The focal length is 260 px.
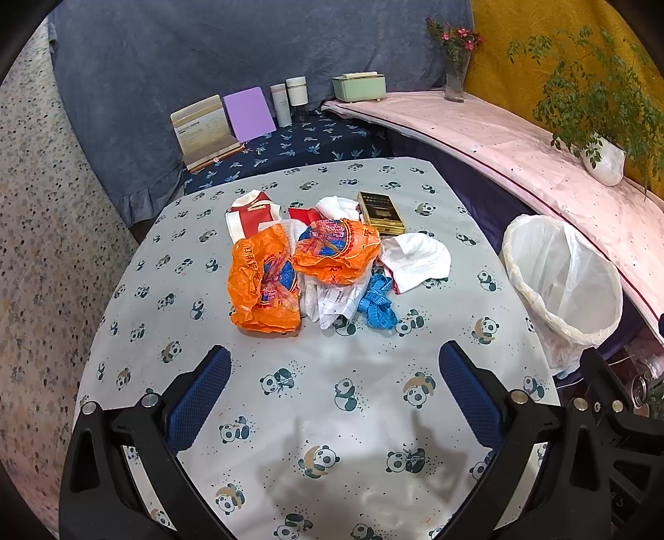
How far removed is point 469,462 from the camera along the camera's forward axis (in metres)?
0.157

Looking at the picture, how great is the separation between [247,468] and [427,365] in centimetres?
20.7

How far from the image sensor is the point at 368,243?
29.4 centimetres

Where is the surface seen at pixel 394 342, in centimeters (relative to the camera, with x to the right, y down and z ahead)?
(6.5, 7.7, 25.6)

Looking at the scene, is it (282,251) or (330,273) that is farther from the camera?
(282,251)

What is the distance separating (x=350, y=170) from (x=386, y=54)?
0.858 m

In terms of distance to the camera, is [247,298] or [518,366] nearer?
[518,366]

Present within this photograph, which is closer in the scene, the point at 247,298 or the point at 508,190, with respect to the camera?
the point at 247,298

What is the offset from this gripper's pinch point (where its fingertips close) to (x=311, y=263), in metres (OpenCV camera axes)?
(-0.021, -0.041, 0.128)

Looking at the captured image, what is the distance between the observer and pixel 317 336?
0.272 m

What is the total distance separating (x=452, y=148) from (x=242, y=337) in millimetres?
582

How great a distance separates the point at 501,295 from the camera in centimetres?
26.6

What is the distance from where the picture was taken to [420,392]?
0.215m

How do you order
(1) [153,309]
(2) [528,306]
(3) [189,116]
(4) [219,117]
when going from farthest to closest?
(4) [219,117]
(3) [189,116]
(1) [153,309]
(2) [528,306]

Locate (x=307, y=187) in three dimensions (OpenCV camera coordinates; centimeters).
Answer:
(-5.0, -16.0, 48.3)

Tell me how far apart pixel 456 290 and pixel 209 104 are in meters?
1.009

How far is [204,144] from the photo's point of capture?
81.5 centimetres

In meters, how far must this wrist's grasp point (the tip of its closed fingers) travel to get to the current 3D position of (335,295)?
0.142

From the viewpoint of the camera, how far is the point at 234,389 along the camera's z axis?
23.7 centimetres

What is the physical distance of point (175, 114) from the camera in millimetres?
678

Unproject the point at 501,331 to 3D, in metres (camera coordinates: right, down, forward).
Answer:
(0.190, 0.070, 0.238)

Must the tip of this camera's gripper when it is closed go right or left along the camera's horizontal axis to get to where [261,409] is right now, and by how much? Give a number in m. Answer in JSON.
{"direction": "left", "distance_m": 0.071}

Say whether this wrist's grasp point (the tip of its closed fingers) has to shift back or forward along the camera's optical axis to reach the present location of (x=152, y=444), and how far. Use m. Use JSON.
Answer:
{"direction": "back", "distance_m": 0.086}

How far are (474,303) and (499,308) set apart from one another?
0.034 meters

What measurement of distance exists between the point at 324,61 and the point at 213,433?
1.205 meters

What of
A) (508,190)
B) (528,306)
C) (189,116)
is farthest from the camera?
(189,116)

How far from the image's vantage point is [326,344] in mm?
265
